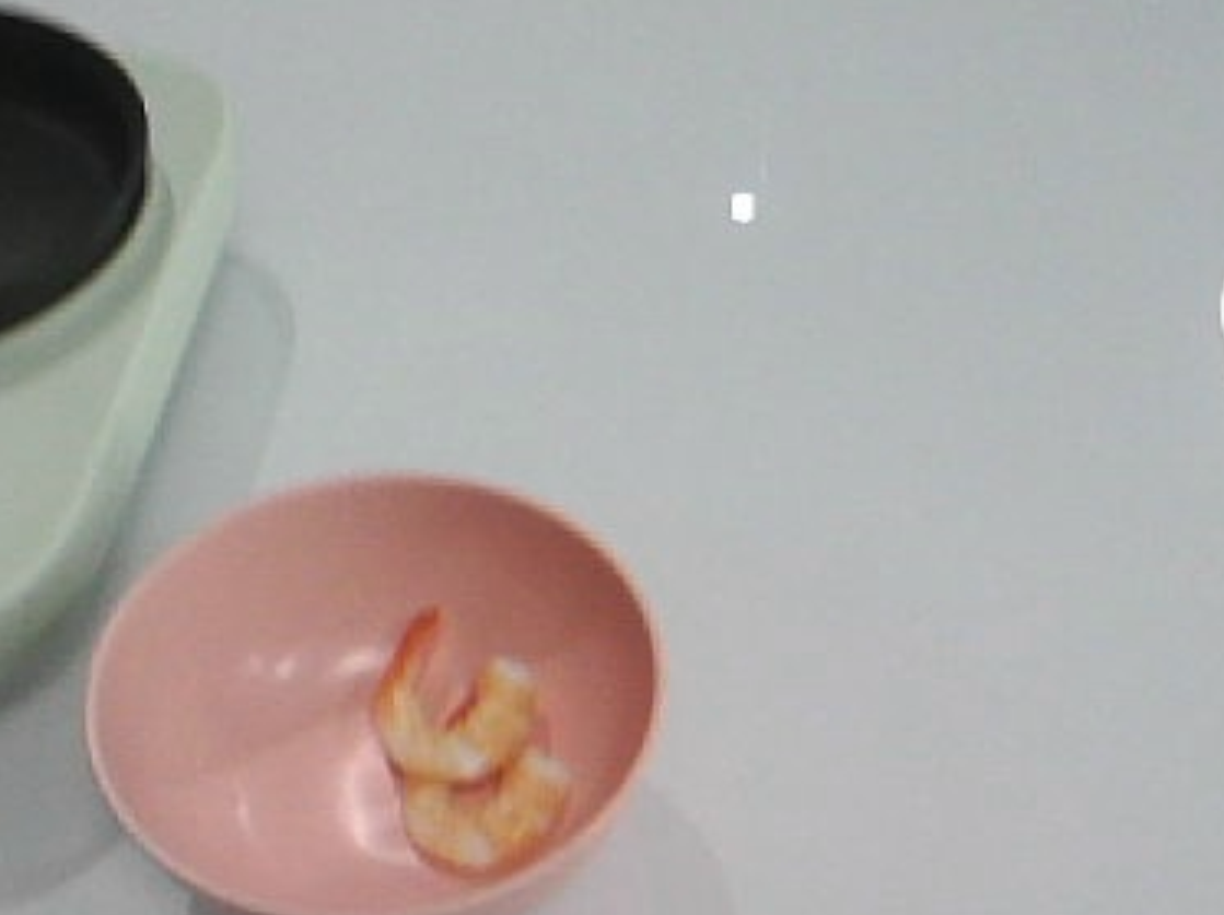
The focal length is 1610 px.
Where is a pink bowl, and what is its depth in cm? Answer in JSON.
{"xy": [241, 657], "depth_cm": 41.4}
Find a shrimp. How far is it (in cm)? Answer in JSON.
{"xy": [480, 828], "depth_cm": 40.1}
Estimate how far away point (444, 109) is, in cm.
61.3
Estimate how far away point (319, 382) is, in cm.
52.1
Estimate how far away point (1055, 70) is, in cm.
63.8
